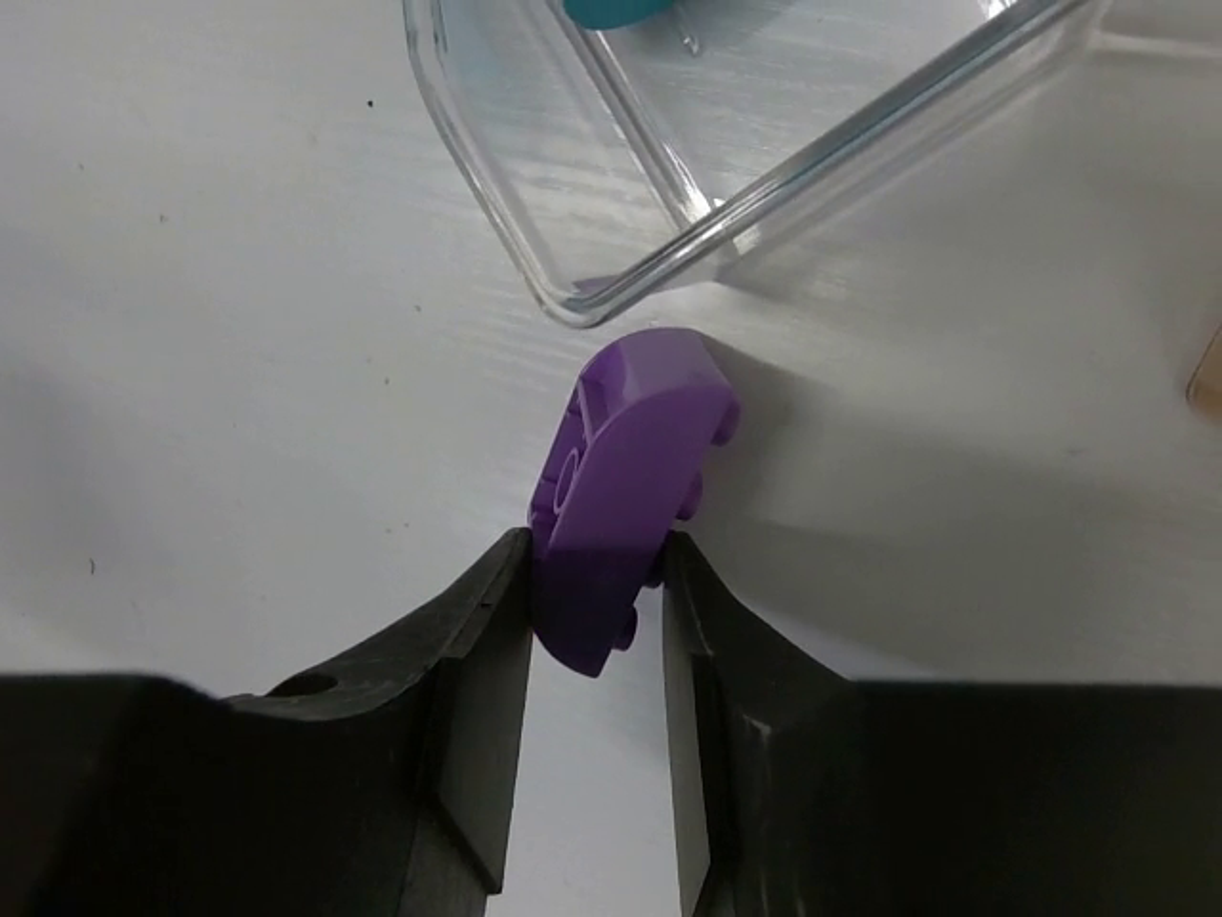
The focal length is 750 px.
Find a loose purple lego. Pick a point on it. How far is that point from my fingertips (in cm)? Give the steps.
Where the fingertips would meet: pixel (598, 549), depth ≈ 14.9 cm
Loose purple lego: pixel (640, 447), depth ≈ 12.5 cm
Ahead = object depth - fingertip depth = 12.5 - 14.9 = -2.4 cm
Right of the fingertips ≈ 0.8 cm
Down from the fingertips ≈ -2.0 cm
Total distance = √(ahead² + right² + down²) = √((-2.4)² + 0.8² + (-2.0)²) = 3.2 cm
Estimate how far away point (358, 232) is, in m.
0.170
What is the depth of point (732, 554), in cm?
15.7
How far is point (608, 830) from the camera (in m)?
0.185
